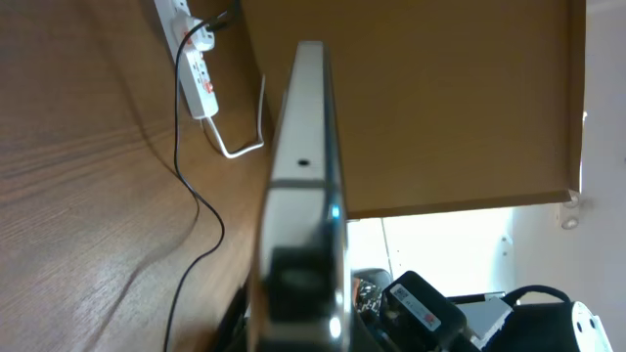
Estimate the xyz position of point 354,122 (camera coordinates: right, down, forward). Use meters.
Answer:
(0.117, -0.156, 0.910)

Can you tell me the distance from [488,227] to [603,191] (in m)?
0.783

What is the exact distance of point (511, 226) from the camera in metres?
2.539

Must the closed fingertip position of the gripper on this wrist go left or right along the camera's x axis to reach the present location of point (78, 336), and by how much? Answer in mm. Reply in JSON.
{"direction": "left", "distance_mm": 215}

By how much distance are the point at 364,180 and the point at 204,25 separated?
2.049 ft

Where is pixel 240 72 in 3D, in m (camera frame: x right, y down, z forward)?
(-0.177, -0.252, 0.766)

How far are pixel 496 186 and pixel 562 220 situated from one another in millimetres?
2081

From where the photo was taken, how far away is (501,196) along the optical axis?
2.957ft

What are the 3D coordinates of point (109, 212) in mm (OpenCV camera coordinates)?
(-222, 39, 343)

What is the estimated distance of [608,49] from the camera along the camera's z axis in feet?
6.387

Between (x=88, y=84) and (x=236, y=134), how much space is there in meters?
0.351

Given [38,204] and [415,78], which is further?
[415,78]

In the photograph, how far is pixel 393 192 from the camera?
0.966m

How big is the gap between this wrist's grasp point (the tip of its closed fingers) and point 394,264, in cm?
293.7

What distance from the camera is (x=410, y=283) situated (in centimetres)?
19.0

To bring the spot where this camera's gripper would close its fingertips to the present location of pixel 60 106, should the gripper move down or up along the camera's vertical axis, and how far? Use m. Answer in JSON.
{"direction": "up", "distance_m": 0.103}

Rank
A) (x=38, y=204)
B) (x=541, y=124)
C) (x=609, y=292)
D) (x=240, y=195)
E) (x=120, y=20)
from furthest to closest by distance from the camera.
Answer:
1. (x=609, y=292)
2. (x=541, y=124)
3. (x=240, y=195)
4. (x=120, y=20)
5. (x=38, y=204)

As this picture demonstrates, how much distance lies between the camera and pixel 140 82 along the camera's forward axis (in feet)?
1.388

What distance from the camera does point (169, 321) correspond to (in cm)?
40.5

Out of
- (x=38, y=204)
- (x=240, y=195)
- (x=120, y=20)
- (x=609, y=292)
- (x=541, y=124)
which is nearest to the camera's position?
(x=38, y=204)

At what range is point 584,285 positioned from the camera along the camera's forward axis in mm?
2402

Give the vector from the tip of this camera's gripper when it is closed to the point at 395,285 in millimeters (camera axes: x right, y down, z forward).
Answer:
(51, 32, 97)

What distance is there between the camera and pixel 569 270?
8.070 ft

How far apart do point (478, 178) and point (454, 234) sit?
1950mm

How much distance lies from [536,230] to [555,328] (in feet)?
9.233

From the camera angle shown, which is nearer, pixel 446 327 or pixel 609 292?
pixel 446 327
